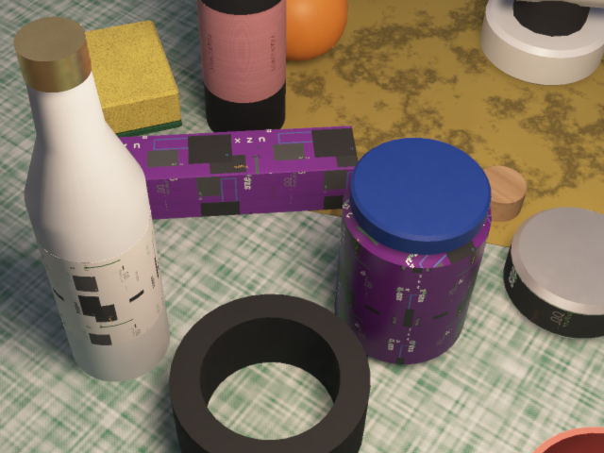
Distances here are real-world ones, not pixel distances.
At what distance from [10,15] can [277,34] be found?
279mm

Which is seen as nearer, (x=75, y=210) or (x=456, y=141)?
(x=75, y=210)

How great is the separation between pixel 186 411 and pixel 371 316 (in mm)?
118

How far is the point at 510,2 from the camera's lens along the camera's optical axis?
0.736m

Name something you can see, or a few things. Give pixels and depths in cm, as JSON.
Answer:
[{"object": "bottle", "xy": [90, 211], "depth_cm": 43.6}, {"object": "cylinder", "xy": [506, 192], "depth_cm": 62.1}]

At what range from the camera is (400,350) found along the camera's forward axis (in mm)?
540

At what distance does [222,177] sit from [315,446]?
0.204m

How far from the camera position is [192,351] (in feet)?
1.655

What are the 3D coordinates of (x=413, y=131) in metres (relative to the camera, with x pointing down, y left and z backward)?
(-0.071, -0.084, -0.688)

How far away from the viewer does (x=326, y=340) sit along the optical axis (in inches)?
20.12

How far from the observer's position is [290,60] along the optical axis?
73.8cm

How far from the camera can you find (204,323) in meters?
0.517

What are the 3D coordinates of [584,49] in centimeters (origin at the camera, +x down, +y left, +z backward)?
(-13.5, -21.6, -70.1)

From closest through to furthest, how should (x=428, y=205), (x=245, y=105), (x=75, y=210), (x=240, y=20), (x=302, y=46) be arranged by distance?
(x=75, y=210)
(x=428, y=205)
(x=240, y=20)
(x=245, y=105)
(x=302, y=46)

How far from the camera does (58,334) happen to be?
1.860 feet

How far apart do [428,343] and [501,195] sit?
135mm

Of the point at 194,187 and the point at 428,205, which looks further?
the point at 194,187

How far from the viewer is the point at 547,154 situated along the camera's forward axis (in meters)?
0.675
